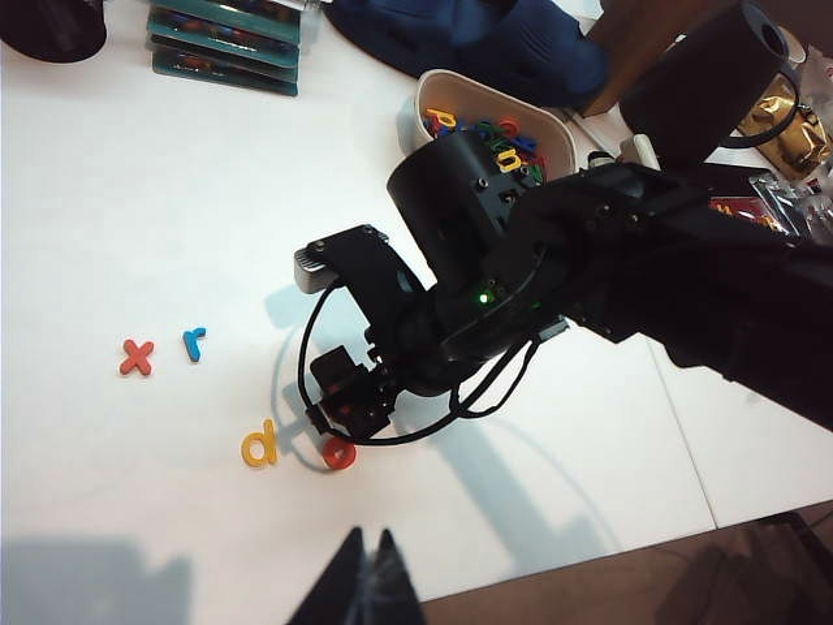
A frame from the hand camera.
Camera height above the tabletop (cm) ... 43.3
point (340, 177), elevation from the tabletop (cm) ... 0.0
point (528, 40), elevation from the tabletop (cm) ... 9.2
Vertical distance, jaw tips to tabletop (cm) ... 33.6
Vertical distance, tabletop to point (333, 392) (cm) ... 10.6
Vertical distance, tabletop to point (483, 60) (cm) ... 5.9
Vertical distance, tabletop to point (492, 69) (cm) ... 5.4
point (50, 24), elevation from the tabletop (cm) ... 2.6
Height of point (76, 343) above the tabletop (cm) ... 0.0
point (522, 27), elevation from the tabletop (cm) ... 10.0
